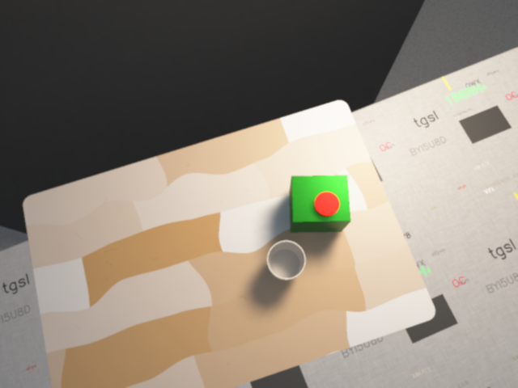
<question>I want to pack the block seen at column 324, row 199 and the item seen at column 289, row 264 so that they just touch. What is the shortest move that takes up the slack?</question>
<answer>2.0 cm</answer>
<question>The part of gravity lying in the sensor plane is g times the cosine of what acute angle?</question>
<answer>74°</answer>
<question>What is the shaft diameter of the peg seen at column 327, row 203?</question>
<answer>3.0 cm</answer>
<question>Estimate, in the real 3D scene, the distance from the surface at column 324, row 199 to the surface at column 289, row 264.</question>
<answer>10.8 cm</answer>
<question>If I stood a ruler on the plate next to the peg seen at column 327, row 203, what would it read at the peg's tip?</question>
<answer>0.6 cm</answer>
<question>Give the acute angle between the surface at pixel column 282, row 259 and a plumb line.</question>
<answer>90°</answer>
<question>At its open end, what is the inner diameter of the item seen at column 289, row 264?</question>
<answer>4.5 cm</answer>
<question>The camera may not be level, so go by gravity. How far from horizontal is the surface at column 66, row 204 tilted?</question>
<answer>0°</answer>
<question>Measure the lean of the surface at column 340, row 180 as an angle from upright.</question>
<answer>90°</answer>
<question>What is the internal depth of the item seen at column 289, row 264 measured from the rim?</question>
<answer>4.7 cm</answer>
